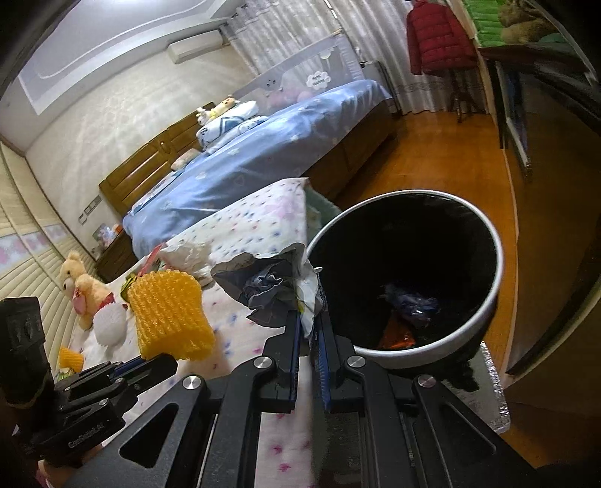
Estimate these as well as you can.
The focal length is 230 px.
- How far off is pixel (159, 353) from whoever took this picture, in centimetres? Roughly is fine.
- It's roughly 13 cm from the lens.
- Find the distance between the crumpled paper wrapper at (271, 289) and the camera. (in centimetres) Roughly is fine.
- The camera is 12 cm from the crumpled paper wrapper at (271, 289).
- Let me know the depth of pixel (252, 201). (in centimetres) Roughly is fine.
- Looks like 37 cm.
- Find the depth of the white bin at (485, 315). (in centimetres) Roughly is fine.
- Close to 12 cm.
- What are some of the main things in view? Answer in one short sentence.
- In view are a gripper holding crumpled grey and white material, a round bin, a bed with blue bedding, yellow foam netting, a plush toy and a red jacket.
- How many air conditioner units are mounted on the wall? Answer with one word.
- One
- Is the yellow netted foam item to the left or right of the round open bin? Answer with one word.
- Left
